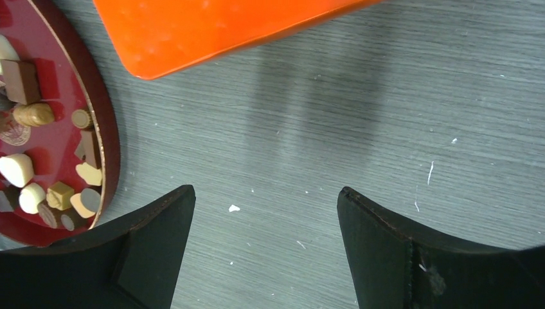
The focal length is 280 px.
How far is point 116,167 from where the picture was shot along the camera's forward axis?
0.257m

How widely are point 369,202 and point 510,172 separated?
0.384 feet

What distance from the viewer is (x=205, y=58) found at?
12.8cm

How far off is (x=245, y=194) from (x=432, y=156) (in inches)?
5.52

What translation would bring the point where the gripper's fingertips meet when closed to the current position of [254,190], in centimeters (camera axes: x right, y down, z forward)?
(-0.9, 0.9, 8.0)

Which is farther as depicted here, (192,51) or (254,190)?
(254,190)

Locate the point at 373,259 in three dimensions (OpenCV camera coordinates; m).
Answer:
(0.037, 0.036, 0.099)

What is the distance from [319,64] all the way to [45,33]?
0.231 m

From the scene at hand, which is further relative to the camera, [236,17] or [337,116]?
[337,116]

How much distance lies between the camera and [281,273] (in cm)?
25.4

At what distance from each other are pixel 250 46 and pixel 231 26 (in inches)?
0.59

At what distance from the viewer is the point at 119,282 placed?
0.251 feet

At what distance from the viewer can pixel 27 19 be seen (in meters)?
0.231

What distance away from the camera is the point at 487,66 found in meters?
0.152

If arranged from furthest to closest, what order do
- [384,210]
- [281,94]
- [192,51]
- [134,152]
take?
[134,152]
[281,94]
[192,51]
[384,210]

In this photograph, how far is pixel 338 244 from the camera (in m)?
0.224

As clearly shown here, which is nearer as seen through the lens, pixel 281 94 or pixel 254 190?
pixel 281 94

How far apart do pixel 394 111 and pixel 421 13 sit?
55 mm

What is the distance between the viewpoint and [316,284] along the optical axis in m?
0.246

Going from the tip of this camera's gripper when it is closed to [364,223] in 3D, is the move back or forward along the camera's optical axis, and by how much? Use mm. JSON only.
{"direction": "back", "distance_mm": 41}

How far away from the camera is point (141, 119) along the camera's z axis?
23.8 cm

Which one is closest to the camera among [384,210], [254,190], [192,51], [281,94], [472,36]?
[384,210]

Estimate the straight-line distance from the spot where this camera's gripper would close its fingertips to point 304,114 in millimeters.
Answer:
71

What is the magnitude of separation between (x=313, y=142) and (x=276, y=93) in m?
0.044

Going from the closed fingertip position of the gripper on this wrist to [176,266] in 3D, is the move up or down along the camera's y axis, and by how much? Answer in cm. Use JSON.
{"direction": "down", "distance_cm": 3.0}

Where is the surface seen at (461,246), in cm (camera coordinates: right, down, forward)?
(4.8, 2.2, 6.8)

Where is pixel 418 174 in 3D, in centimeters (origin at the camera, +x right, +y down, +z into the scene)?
(9.9, 1.1, 18.5)
